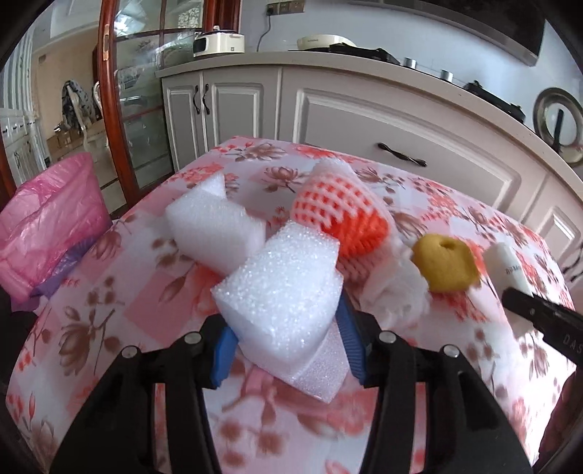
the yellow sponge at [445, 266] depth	16.3 cm.
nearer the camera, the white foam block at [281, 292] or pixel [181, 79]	The white foam block at [281, 292].
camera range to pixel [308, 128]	57.4 cm.
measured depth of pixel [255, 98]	60.1 cm.
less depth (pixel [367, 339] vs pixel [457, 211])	Pixel [367, 339].
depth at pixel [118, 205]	122.4 cm.
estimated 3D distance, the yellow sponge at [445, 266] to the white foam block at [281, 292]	16.3 cm.
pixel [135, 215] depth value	22.7 cm.
